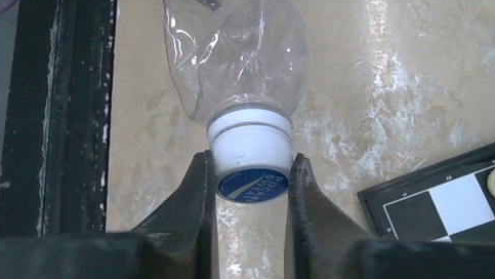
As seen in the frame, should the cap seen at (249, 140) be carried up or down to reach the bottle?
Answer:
up
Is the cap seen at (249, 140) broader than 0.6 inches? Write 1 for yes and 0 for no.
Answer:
1
